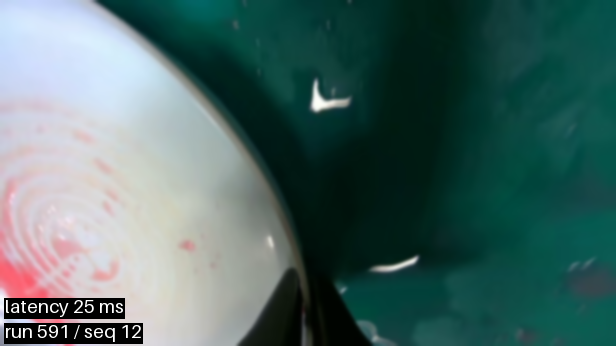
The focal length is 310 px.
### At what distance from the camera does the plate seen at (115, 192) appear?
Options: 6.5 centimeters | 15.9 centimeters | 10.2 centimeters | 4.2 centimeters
10.2 centimeters

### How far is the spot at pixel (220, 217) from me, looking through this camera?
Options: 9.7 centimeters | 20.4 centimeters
9.7 centimeters

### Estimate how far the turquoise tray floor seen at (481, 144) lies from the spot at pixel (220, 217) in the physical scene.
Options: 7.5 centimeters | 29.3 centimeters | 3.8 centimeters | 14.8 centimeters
7.5 centimeters

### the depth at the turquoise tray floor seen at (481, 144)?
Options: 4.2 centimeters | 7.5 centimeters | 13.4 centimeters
7.5 centimeters

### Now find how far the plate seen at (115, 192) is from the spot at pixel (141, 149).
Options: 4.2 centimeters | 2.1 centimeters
2.1 centimeters

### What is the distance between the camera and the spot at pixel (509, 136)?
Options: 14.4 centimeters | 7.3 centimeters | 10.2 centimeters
7.3 centimeters

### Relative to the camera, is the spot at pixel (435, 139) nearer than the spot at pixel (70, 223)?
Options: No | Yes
Yes

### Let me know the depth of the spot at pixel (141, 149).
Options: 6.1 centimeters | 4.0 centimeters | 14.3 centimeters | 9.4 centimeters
9.4 centimeters

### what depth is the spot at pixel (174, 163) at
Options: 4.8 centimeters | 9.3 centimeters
9.3 centimeters

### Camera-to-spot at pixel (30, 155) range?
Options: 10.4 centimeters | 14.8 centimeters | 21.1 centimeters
10.4 centimeters

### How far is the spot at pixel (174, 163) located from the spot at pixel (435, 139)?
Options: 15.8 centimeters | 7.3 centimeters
7.3 centimeters

